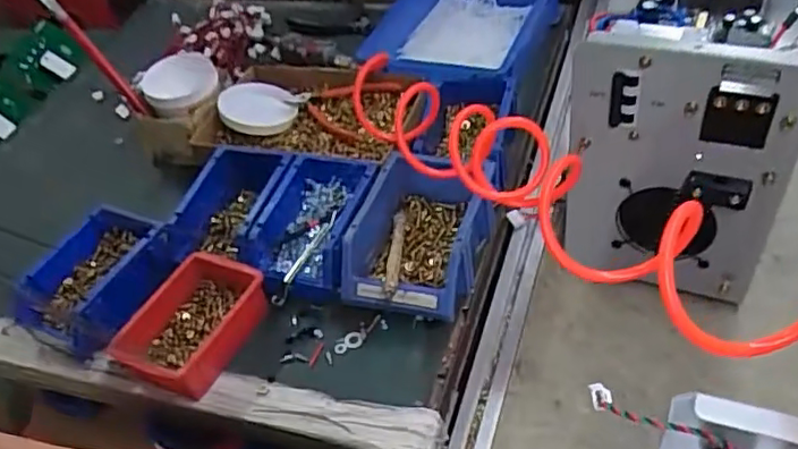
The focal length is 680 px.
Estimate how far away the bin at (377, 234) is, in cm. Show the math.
Opposite edges: (445, 179), (386, 310)
Actual size ≈ 15.4 cm
Size in the image = √((445 - 386)² + (310 - 179)²) = 144 px
Depth = focal length × actual size / size in the image = 680 × 15.4 / 144 = 72.7 cm
